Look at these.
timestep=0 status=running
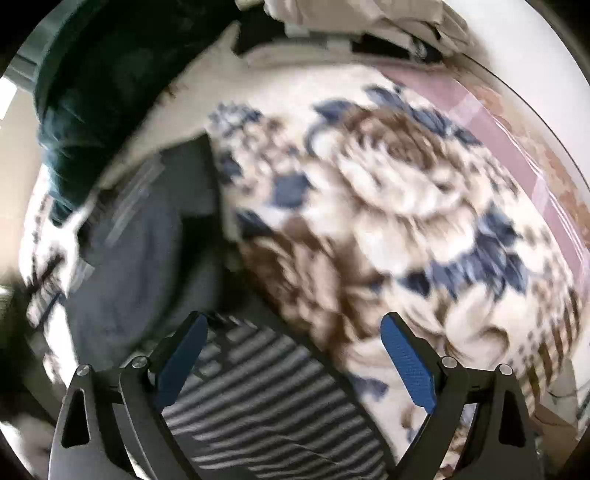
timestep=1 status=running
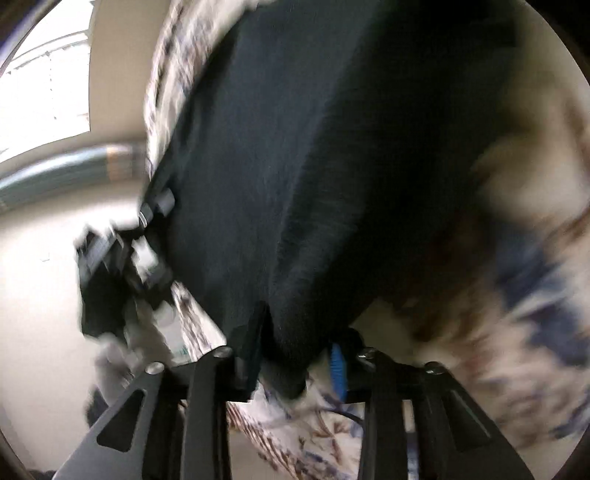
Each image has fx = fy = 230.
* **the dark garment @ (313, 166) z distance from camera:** 0.072 m.
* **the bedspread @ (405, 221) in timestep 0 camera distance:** 0.226 m.
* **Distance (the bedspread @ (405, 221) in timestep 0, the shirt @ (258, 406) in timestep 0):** 0.270 m.
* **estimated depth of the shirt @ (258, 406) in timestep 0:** 0.213 m.
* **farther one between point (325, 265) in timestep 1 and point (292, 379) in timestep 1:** Point (292, 379) in timestep 1.
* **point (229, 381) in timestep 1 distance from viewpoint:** 0.064 m.
